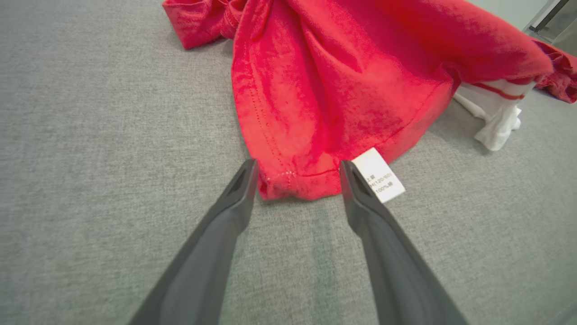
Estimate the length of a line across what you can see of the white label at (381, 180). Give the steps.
Real size ≈ 3.1 cm
Edge pixels: (362, 153), (394, 197)
Size in the image = √((394 − 362)² + (197 − 153)²) = 54 px
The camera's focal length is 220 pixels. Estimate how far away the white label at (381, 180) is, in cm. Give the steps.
Depth = focal length × real size / size in the image = 220 × 3.1 / 54 = 12.6 cm
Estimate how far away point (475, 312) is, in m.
0.12
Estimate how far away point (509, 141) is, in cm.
21.0
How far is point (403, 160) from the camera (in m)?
0.16
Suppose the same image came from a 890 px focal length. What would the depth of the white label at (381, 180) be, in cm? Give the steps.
Depth = focal length × real size / size in the image = 890 × 3.1 / 54 = 51.1 cm
